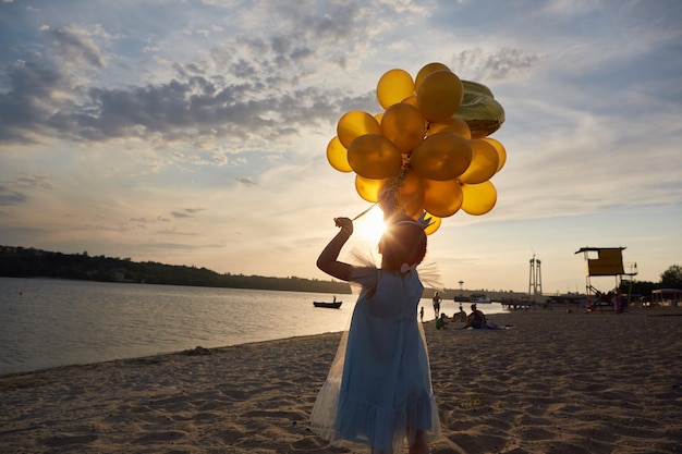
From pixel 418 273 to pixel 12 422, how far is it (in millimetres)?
5439

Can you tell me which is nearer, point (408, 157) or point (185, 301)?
point (408, 157)

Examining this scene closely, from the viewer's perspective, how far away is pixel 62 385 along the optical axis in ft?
27.3

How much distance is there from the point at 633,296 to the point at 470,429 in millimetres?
66814

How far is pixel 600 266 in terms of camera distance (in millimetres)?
35125

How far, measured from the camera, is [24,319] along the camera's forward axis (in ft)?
90.6

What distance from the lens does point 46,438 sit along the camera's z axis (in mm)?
4551

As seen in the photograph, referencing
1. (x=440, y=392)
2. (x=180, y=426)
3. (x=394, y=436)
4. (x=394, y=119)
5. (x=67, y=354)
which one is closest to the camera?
(x=394, y=436)

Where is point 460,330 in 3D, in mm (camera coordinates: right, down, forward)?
(5109, 4433, 19172)

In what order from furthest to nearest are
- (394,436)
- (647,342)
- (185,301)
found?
(185,301) > (647,342) > (394,436)

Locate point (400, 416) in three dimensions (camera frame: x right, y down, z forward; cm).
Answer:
(37, 117, 275)

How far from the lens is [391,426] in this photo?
8.84 ft

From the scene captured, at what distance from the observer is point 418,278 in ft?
10.1

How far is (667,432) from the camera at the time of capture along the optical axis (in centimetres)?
417

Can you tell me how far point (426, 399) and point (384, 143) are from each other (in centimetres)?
175

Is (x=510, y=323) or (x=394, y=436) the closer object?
(x=394, y=436)

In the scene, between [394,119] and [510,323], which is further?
[510,323]

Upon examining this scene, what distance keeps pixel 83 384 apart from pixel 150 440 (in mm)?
5002

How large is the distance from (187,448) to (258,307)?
196 ft

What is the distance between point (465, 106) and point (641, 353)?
27.9 ft

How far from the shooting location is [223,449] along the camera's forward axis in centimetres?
410

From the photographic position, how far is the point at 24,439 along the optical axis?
4570 millimetres

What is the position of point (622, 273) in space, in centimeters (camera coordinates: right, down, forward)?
(2166, 360, 3444)
